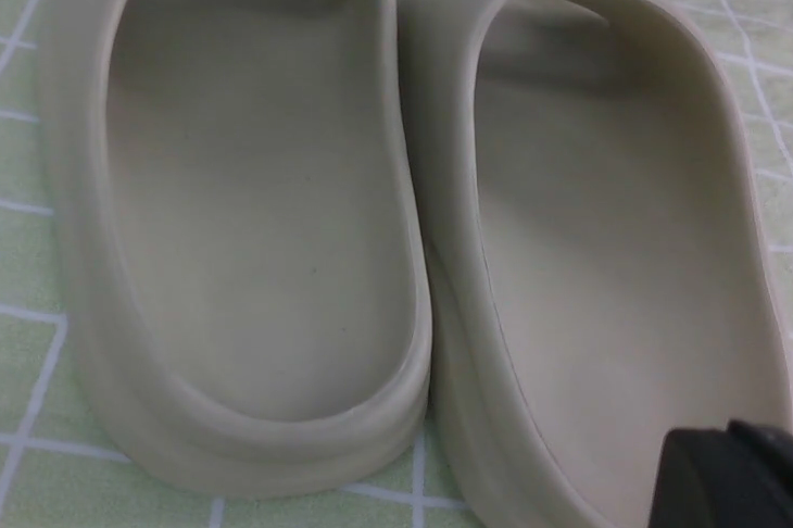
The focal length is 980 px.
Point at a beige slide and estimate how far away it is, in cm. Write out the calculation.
Position in the image: (598, 218)
Edges: (430, 291), (765, 256)
Apparent span = √((765 - 430)² + (291 - 256)²) = 337 px
Physical span ≈ 9.4 cm
Distance from the camera = focal length × physical span / apparent span = 980 × 9.4 / 337 = 27.3 cm
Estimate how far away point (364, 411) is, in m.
0.222
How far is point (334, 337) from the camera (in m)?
0.245
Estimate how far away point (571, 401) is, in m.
0.248
